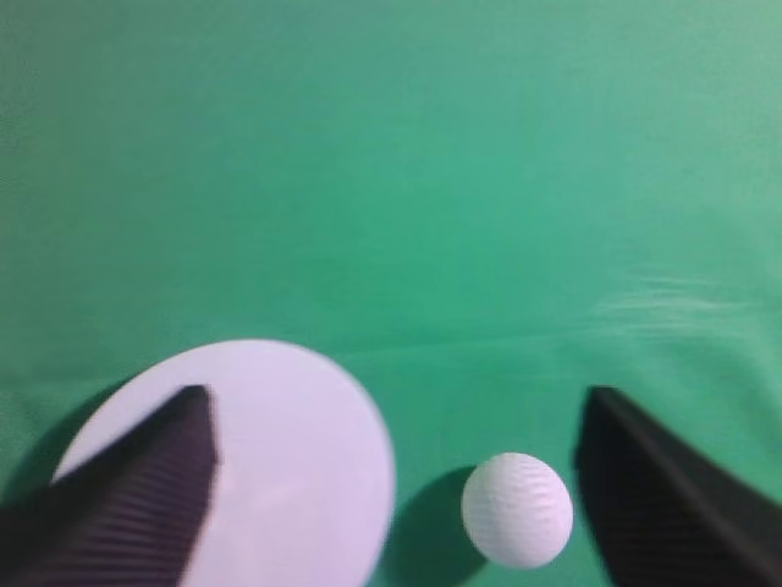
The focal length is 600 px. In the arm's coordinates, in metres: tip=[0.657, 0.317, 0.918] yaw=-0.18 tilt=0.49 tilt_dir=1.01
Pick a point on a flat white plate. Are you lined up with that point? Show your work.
Flat white plate: pixel (306, 464)
Spot straight below the gripper: (346, 382)
Offset right in the image ≈ -0.013 m
Offset up in the image ≈ -0.028 m
Image right, in the arm's axes = (cos(yaw), sin(yaw)) = (cos(-0.18), sin(-0.18)) = (0.984, -0.179)
Image up, in the arm's axes = (-sin(yaw), cos(yaw)) = (0.179, 0.984)
Move = offset right × image right + offset up × image up = -0.013 × (0.984, -0.179) + (-0.028) × (0.179, 0.984) = (-0.018, -0.025) m
Goal = tip + move = (0.657, 0.317) + (-0.018, -0.025) = (0.639, 0.292) m
Length of the move = √((-0.018)² + (-0.025)²) = 0.031 m
Lined up (within 0.02 m)? 0.031 ≥ 0.02, so no
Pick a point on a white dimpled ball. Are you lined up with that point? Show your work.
White dimpled ball: pixel (517, 511)
Spot straight below the gripper: (346, 382)
Offset right in the image ≈ 0.057 m
Offset up in the image ≈ -0.041 m
Image right, in the arm's axes = (cos(yaw), sin(yaw)) = (cos(-0.18), sin(-0.18)) = (0.984, -0.179)
Image up, in the arm's axes = (-sin(yaw), cos(yaw)) = (0.179, 0.984)
Move = offset right × image right + offset up × image up = 0.057 × (0.984, -0.179) + (-0.041) × (0.179, 0.984) = (0.049, -0.051) m
Goal = tip + move = (0.657, 0.317) + (0.049, -0.051) = (0.706, 0.266) m
Length of the move = √(0.049² + (-0.051)²) = 0.071 m
Lined up (within 0.02 m)? 0.071 ≥ 0.02, so no
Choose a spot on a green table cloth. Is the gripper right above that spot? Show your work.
Green table cloth: pixel (464, 208)
Spot straight below the gripper: (346, 382)
Offset right in the image ≈ 0.046 m
Offset up in the image ≈ 0.066 m
Image right, in the arm's axes = (cos(yaw), sin(yaw)) = (cos(-0.18), sin(-0.18)) = (0.984, -0.179)
Image up, in the arm's axes = (-sin(yaw), cos(yaw)) = (0.179, 0.984)
Move = offset right × image right + offset up × image up = 0.046 × (0.984, -0.179) + 0.066 × (0.179, 0.984) = (0.057, 0.057) m
Goal = tip + move = (0.657, 0.317) + (0.057, 0.057) = (0.714, 0.374) m
Length of the move = √(0.057² + 0.057²) = 0.081 m
Lined up (within 0.02 m)? 0.081 ≥ 0.02, so no
